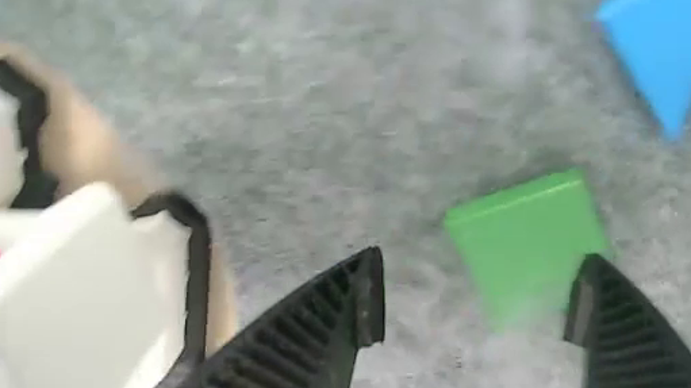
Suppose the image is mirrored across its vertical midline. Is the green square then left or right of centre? left
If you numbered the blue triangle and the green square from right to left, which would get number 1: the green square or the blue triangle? the blue triangle
